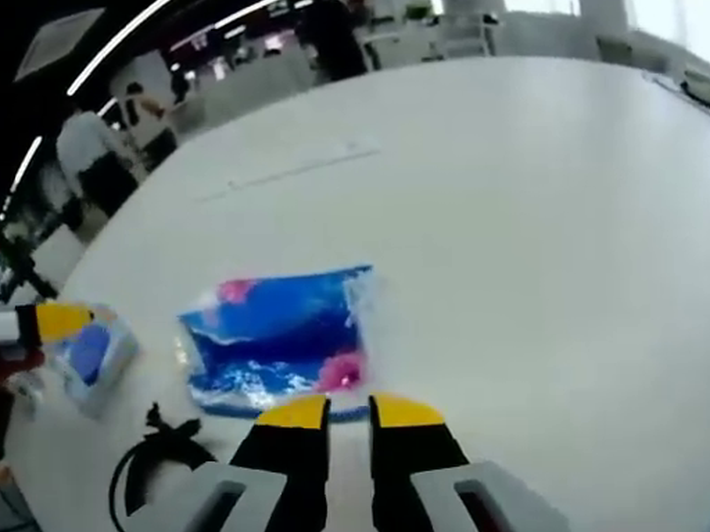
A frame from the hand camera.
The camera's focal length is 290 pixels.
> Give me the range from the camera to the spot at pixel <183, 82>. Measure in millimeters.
2158 mm
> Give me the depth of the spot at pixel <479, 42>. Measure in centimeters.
210.2 cm
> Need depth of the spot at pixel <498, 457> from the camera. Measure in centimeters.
10.8 cm
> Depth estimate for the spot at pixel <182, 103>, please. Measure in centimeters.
210.8 cm
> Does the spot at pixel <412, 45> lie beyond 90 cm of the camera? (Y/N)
Y
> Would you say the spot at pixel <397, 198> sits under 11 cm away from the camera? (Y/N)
N
